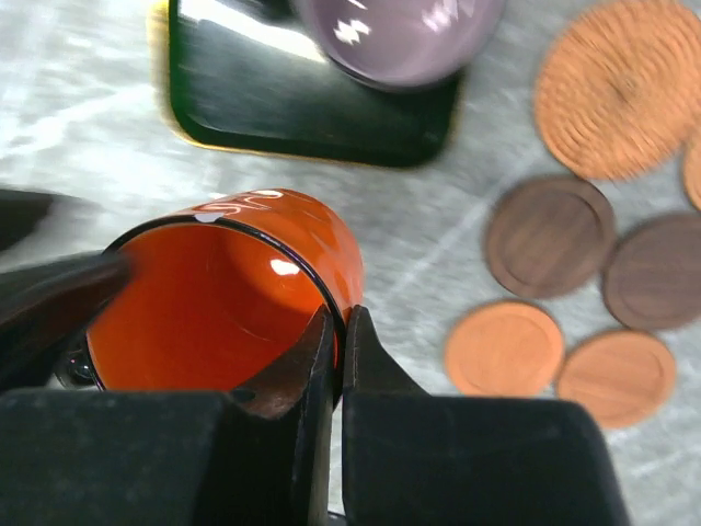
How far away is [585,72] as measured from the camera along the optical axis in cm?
26.2

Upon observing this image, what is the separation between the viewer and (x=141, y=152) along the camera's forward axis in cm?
29.3

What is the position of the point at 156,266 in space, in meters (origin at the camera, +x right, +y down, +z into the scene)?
(-0.075, 0.002, 0.160)

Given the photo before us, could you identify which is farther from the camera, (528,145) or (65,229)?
(65,229)

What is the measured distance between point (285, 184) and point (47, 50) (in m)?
0.171

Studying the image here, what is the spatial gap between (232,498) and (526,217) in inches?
11.31

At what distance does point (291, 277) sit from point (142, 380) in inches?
3.00

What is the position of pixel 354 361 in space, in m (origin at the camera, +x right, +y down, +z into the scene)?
(-0.001, 0.022, 0.094)

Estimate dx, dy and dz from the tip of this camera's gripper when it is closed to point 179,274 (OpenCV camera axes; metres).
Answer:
(-0.068, -0.013, 0.027)

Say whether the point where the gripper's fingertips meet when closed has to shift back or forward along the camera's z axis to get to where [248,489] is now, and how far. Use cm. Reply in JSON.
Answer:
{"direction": "back", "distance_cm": 10.5}

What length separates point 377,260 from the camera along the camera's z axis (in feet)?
1.027

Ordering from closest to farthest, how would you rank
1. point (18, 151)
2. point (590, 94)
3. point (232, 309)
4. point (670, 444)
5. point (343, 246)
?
1. point (343, 246)
2. point (232, 309)
3. point (590, 94)
4. point (18, 151)
5. point (670, 444)

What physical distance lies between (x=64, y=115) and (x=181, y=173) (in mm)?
85

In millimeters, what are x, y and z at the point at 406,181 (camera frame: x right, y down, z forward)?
(33, -54, 293)

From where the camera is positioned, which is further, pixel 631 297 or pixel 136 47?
pixel 631 297

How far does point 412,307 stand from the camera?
325 mm

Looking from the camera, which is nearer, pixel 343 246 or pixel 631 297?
pixel 343 246

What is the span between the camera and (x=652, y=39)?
0.255 m

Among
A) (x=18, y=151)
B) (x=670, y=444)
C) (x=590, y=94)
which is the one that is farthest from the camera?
(x=670, y=444)

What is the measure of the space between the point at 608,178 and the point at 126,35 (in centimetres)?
32.3

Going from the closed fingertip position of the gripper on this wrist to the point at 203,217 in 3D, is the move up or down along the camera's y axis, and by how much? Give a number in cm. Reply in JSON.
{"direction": "up", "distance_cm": 3.1}

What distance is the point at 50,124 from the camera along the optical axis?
0.288 metres

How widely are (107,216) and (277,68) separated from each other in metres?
0.163

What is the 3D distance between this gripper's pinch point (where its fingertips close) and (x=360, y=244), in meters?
0.163

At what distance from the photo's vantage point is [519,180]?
0.290m

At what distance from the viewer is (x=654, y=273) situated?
0.302m

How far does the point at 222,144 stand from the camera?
0.276 meters
